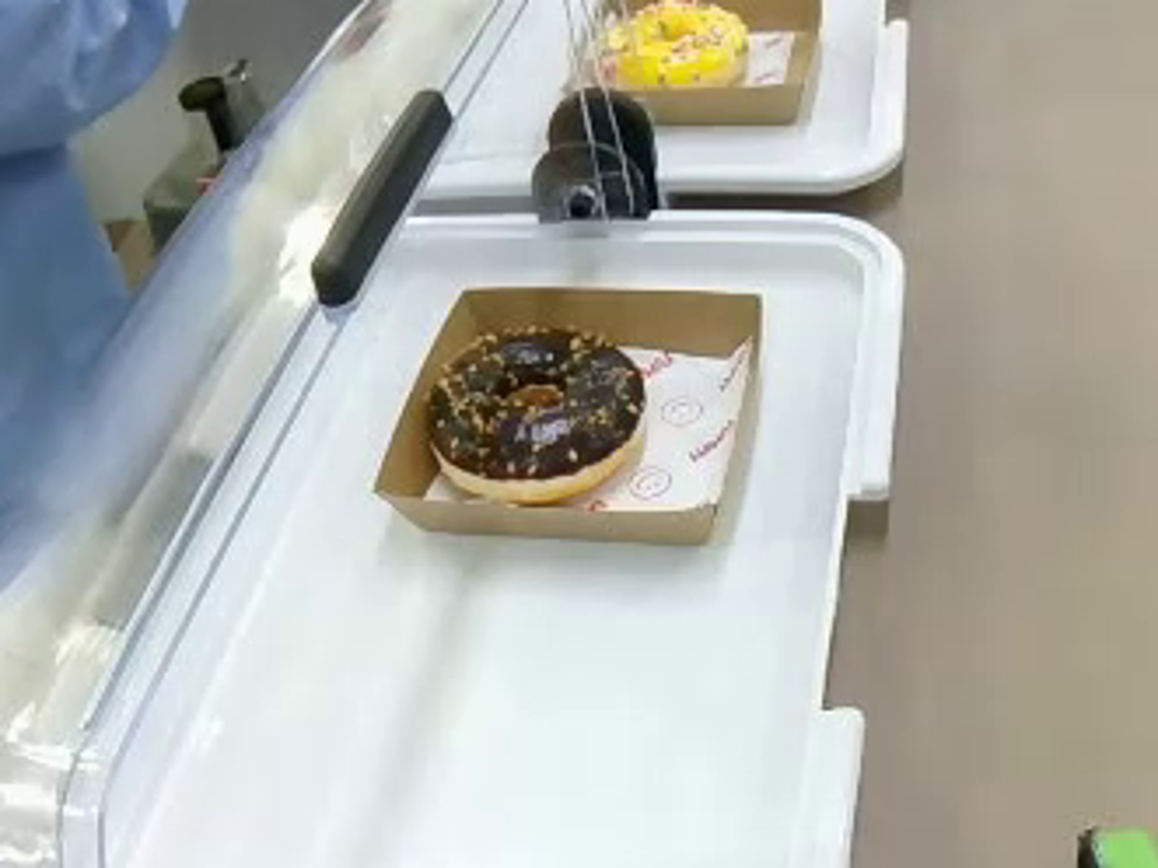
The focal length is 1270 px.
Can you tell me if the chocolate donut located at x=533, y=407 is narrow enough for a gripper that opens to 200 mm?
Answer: Yes
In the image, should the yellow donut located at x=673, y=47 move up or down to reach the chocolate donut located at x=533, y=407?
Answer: Down
